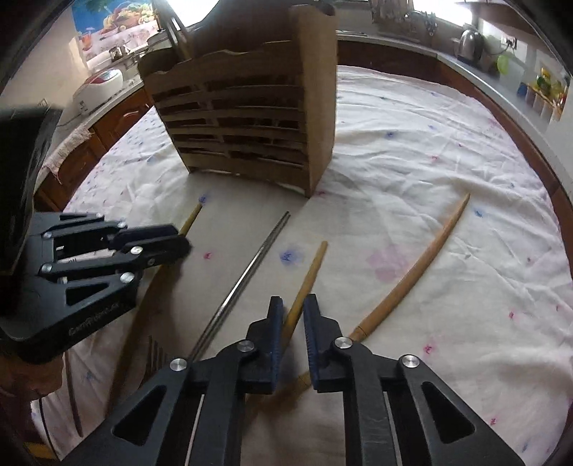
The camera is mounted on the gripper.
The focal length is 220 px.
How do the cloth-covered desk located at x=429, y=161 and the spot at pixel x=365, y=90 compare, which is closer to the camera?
The cloth-covered desk located at x=429, y=161.
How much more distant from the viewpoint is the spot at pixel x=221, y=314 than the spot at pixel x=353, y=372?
Roughly 6 cm.
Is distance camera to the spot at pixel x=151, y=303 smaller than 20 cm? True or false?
true
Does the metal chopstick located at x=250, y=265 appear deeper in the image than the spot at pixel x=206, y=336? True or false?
true
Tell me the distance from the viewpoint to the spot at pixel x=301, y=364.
Roughly 11 cm from the viewpoint.
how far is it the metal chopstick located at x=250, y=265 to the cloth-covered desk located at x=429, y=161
20 cm
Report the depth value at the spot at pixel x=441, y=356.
It's 10 cm away.
